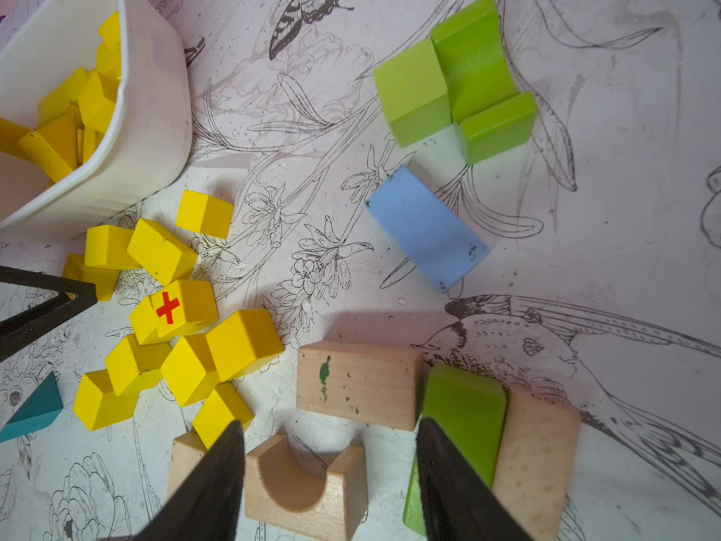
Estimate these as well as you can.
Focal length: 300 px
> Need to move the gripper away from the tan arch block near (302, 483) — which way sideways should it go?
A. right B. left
A
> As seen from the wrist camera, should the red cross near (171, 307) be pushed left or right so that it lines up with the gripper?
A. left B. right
B
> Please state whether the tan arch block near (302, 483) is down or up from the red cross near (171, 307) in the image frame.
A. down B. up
A
